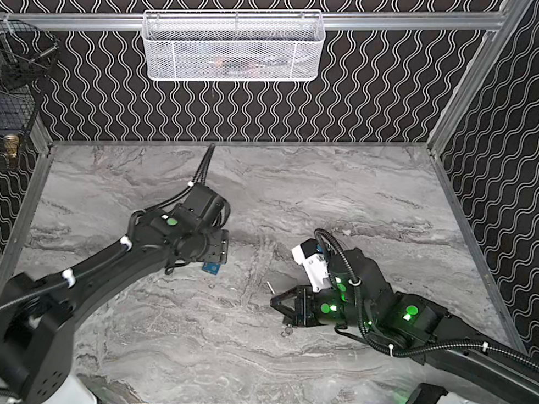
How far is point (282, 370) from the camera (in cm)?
82.9
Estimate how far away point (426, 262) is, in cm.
98.0
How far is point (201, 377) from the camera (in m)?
0.821
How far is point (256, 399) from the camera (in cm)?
79.7
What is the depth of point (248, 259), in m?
0.987
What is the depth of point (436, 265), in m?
0.976
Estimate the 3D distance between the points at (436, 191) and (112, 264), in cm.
94.2
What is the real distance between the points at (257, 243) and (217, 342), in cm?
25.9
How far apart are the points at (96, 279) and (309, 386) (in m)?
0.535
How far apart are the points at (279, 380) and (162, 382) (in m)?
0.234
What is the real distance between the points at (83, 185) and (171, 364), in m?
0.548
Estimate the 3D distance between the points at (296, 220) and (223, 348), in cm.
37.6
